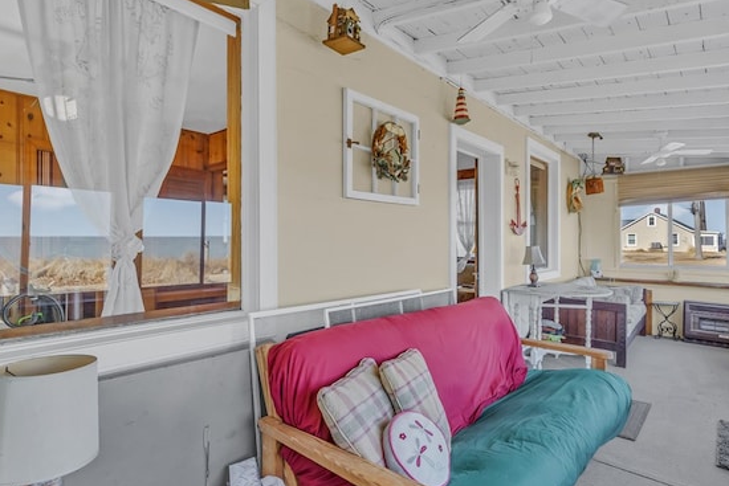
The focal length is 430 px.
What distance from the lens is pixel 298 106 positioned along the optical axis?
2.08 meters

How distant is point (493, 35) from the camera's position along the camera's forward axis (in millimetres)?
2545

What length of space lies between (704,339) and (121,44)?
268 inches

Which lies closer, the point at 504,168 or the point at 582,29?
the point at 582,29

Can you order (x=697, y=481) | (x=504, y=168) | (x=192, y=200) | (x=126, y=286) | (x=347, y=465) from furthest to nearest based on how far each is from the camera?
1. (x=504, y=168)
2. (x=697, y=481)
3. (x=192, y=200)
4. (x=126, y=286)
5. (x=347, y=465)

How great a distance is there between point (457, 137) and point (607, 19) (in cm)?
157

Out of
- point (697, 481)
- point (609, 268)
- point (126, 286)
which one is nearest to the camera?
point (126, 286)

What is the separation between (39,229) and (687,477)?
3409mm

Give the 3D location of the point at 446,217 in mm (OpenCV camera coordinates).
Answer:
(607, -185, 3143)

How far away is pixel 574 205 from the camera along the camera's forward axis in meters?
5.57

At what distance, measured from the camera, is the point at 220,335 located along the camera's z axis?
1775 millimetres

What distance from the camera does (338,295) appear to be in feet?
7.45

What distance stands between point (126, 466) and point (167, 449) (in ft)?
0.45

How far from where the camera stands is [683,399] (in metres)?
3.51

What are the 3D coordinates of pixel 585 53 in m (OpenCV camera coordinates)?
(1.40, -1.20, 2.68)

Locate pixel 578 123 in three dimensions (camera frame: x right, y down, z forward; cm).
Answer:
(221, -123, 435)

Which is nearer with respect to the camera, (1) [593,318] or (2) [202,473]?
(2) [202,473]

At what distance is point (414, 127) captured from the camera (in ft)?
9.29

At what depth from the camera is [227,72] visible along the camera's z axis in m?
1.97

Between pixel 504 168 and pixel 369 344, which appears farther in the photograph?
pixel 504 168

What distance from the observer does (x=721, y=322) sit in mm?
5266

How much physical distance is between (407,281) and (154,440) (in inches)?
66.2

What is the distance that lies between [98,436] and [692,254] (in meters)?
7.05
